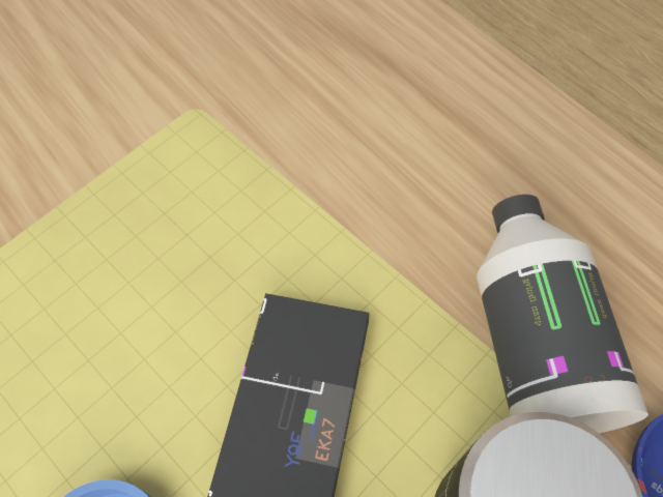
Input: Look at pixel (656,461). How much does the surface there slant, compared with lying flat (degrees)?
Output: ~0°
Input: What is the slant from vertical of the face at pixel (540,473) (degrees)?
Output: ~90°
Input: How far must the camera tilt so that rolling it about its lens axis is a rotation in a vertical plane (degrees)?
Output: ~62°
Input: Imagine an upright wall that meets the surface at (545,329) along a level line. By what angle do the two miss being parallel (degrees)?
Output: ~64°
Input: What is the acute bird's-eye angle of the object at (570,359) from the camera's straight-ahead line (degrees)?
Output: ~3°
